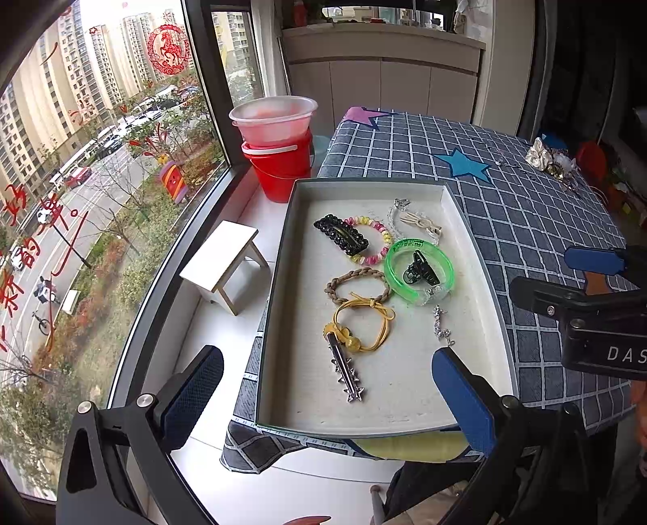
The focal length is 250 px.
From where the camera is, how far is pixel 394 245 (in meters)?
0.251

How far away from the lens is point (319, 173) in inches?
14.87

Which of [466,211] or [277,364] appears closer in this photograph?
[277,364]

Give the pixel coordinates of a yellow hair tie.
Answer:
[364, 323]

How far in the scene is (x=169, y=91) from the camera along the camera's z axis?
60.3cm

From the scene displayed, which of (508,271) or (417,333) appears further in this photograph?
(508,271)

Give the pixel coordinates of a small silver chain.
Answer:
(442, 327)

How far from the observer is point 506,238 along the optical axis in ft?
0.912

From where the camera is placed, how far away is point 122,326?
61.6 cm

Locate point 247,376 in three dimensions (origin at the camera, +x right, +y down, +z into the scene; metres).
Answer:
(-0.073, 0.092, 0.207)

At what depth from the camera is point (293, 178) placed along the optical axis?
109.4 centimetres

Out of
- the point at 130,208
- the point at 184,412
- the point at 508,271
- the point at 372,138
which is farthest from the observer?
the point at 130,208

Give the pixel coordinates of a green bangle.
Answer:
(419, 270)

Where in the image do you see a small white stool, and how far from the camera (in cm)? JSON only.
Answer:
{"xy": [227, 265], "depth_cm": 76.1}

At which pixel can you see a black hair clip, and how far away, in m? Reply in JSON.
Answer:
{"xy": [341, 234], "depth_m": 0.272}

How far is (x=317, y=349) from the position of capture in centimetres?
21.5

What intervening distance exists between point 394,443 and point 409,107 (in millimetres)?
1576

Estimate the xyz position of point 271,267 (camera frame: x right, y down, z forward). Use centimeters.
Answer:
(-22.2, -3.6, 99.9)

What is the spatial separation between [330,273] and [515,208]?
329 mm

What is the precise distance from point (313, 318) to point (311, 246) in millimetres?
91

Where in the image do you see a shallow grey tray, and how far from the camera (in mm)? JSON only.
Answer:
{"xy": [473, 259], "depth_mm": 236}

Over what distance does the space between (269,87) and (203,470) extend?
5.993 ft

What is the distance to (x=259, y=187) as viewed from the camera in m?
1.316
